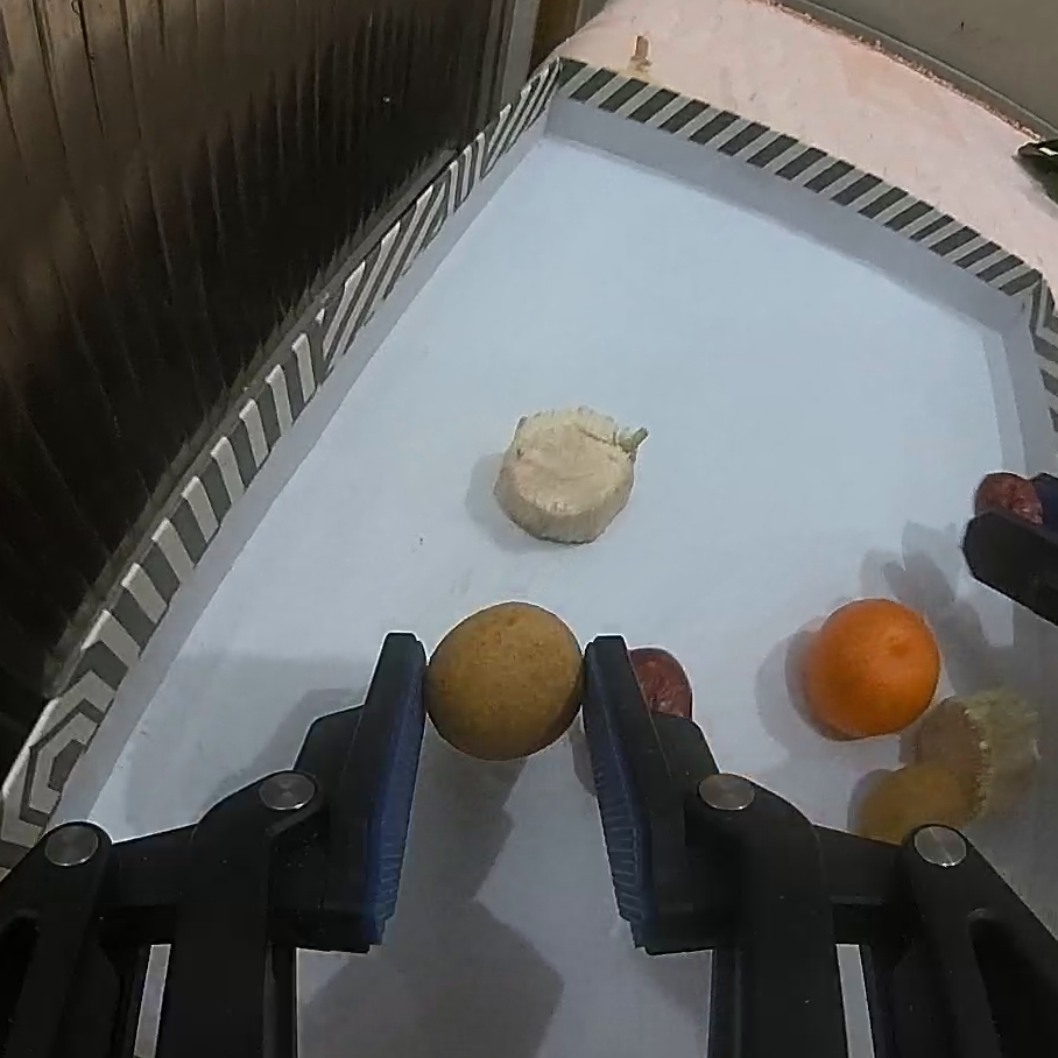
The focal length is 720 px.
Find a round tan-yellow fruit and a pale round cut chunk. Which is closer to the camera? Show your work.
Round tan-yellow fruit: at (505, 682), depth: about 11.1 cm
Pale round cut chunk: at (565, 489), depth: about 15.9 cm
Depths: 11.1 < 15.9
Closer: round tan-yellow fruit
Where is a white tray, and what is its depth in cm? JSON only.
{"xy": [743, 289], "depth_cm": 23.6}
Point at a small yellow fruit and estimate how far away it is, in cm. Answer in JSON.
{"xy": [918, 804], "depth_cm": 12.4}
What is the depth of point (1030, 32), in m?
0.499
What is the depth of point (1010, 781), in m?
0.121
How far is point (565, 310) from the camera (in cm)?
21.4
